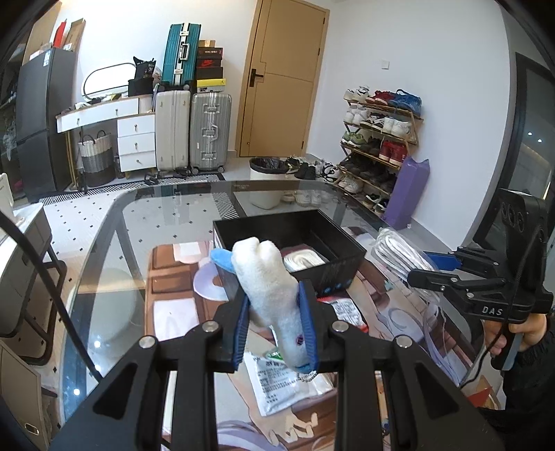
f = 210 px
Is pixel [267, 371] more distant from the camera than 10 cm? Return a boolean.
true
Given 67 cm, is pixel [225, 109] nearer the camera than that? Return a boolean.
false
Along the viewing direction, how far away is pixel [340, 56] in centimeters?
approximately 170.9 cm
